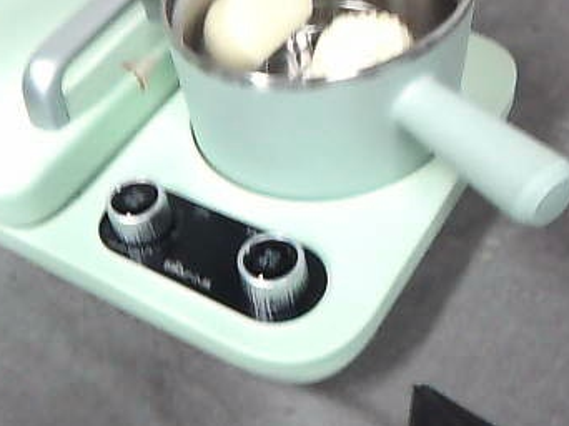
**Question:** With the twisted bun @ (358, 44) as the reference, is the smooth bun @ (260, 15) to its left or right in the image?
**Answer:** Left

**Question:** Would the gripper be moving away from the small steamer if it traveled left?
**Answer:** Yes

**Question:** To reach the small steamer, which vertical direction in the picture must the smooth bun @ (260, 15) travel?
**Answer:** Down

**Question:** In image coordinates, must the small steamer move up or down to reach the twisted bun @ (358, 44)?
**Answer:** Up

